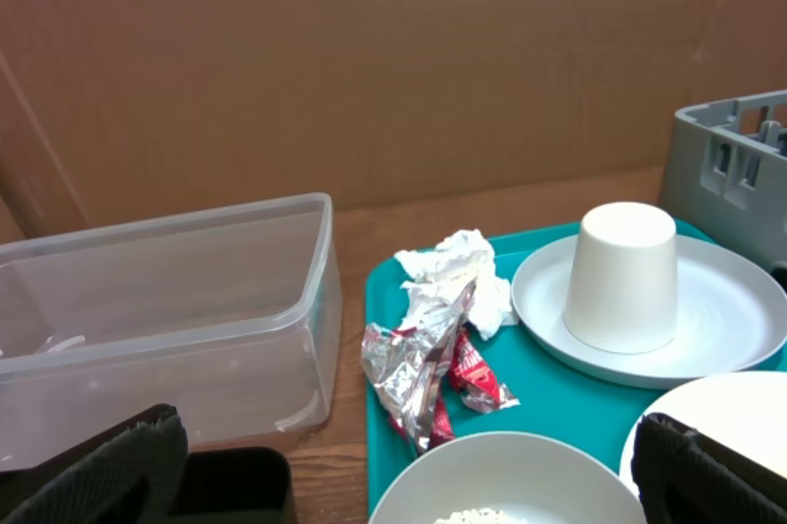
Which is farther from the robot gripper's fingertips: the pale grey plate at x=735, y=306, or the silver foil wrapper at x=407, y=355?
A) the silver foil wrapper
B) the pale grey plate

B) the pale grey plate

Horizontal direction for moving the silver foil wrapper to the white cup? (left/right)
A) right
B) left

A) right

